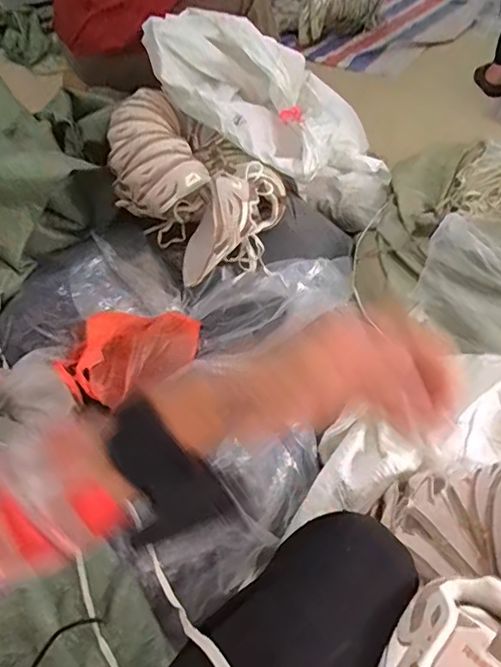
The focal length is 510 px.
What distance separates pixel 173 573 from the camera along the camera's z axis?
660 mm

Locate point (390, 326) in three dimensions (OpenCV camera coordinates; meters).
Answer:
(0.283, -0.015, 1.024)

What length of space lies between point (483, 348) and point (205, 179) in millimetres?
638

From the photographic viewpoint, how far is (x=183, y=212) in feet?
3.47

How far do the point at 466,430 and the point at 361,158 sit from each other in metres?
0.78

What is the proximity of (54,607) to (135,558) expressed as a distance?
4.20 inches

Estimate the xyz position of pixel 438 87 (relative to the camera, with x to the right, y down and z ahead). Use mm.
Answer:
(796, -1043, 2143)

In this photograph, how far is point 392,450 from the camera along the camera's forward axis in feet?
2.60

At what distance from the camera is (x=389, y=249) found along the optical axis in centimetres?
113.0

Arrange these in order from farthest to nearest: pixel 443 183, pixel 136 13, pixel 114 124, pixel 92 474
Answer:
1. pixel 136 13
2. pixel 443 183
3. pixel 114 124
4. pixel 92 474

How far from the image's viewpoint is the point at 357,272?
1.16m

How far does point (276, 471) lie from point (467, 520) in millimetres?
312

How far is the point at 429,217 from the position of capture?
3.737ft

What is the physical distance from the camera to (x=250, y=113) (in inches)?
41.56

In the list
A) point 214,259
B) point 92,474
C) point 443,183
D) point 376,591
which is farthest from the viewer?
point 443,183

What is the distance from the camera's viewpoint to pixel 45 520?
0.28m

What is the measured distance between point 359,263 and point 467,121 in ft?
4.33

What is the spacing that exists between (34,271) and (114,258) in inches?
6.87

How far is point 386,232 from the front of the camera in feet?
3.81

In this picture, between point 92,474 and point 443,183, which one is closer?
point 92,474

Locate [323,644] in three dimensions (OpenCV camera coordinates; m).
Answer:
(0.054, 0.228, 0.372)

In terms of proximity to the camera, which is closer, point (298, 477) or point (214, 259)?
point (298, 477)

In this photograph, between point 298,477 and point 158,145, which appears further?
point 158,145
